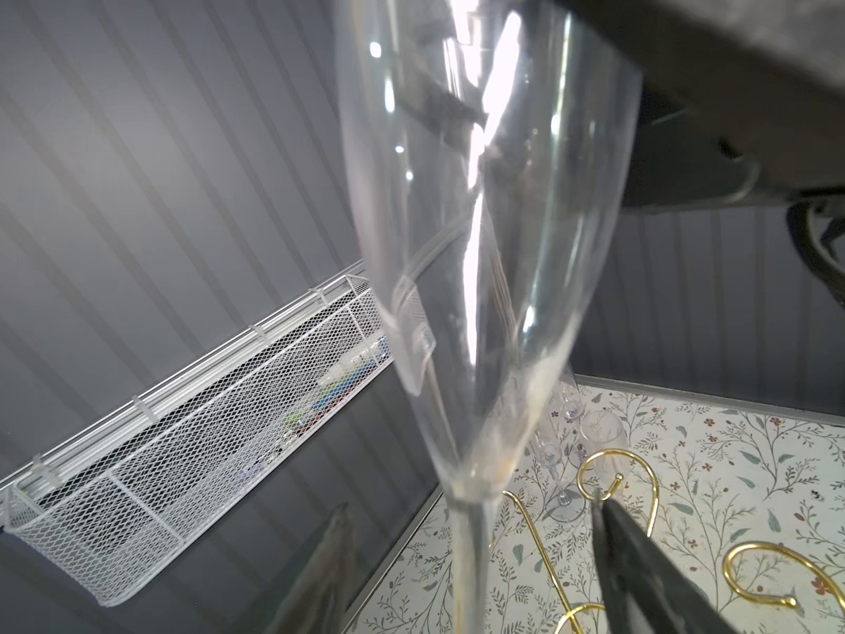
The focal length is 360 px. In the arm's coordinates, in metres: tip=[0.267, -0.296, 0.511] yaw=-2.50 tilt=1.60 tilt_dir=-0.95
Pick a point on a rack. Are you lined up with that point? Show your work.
Rack: pixel (112, 524)
Spot straight below the gripper: below the image
Gap right in the image ≈ -0.375 m
Gap up in the image ≈ 0.159 m
Image right, in the arm's axes = (cos(yaw), sin(yaw)) = (cos(-2.50), sin(-2.50)) = (-0.801, -0.598)
Image up, in the arm's axes = (-sin(yaw), cos(yaw)) = (0.598, -0.801)
Move = gap right × image right + gap up × image up = -0.375 × (-0.801, -0.598) + 0.159 × (0.598, -0.801) = (0.395, 0.097) m
Target = tip + move = (0.267, -0.296) + (0.395, 0.097) = (0.662, -0.199) m
Length of the move = √(0.395² + 0.097²) = 0.407 m
Lined up (within 0.02 m)? 0.407 ≥ 0.02, so no
